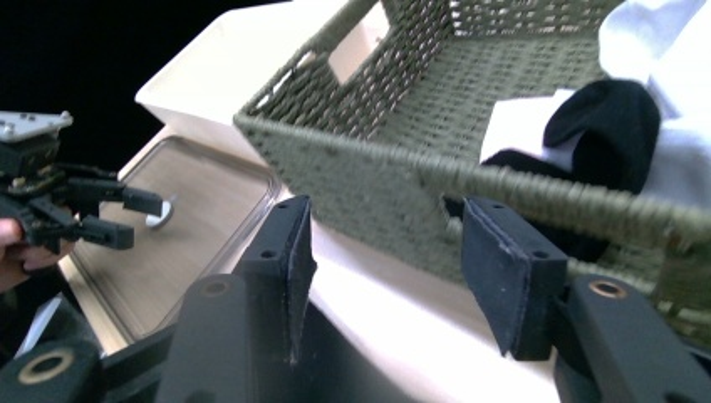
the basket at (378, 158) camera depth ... 161 millimeters
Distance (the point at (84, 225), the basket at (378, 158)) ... 284 millimeters
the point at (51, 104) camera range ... 1054 millimeters
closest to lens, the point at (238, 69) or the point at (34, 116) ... The point at (34, 116)
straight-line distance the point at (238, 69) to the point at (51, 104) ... 883 millimeters
